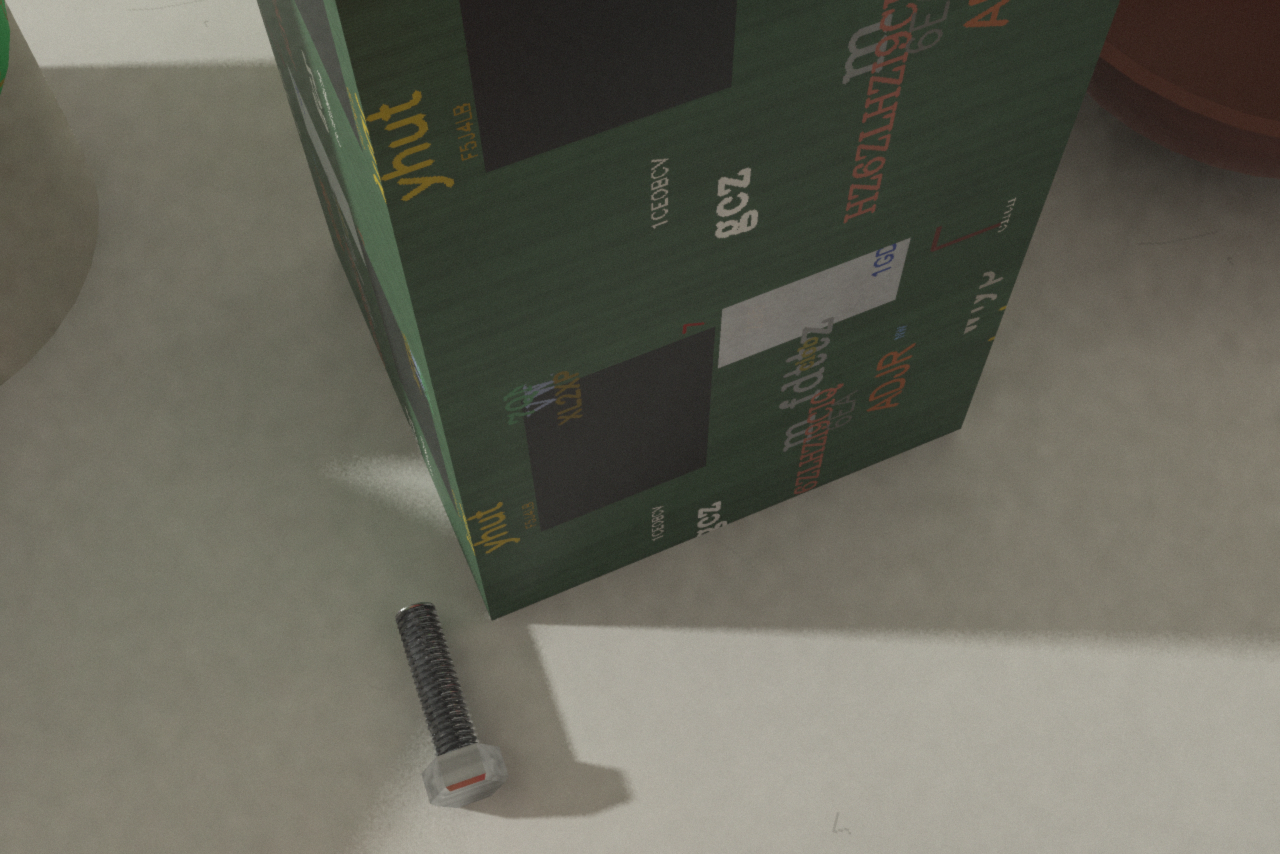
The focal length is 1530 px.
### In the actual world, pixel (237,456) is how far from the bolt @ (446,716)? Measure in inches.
It's about 2.2 in.

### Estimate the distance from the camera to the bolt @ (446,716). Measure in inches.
That's 8.0 in.

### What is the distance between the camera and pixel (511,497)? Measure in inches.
Its depth is about 7.4 in.

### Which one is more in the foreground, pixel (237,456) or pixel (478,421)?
Pixel (478,421) sits closer.

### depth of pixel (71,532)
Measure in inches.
Estimated at 8.8 in.

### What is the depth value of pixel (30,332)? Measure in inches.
Looks like 9.3 in.

